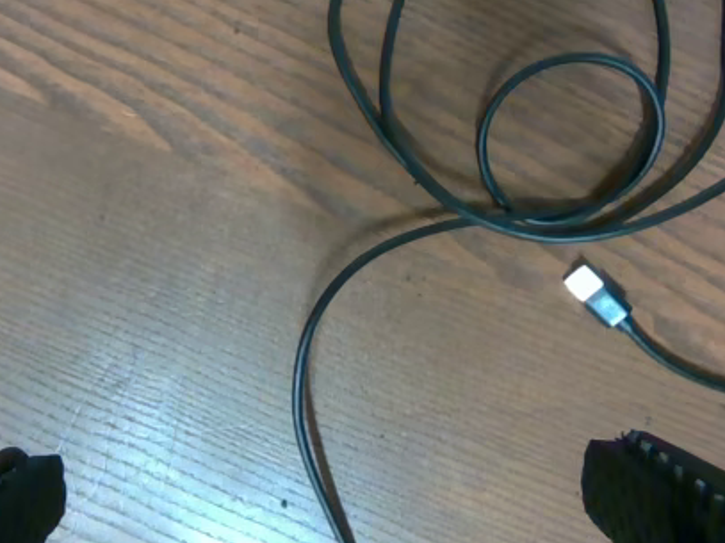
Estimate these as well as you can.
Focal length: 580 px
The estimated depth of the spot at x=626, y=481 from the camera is 9.1 centimeters.
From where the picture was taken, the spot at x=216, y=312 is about 26.2 centimeters away.
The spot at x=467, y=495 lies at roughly 27.5 centimeters from the camera.
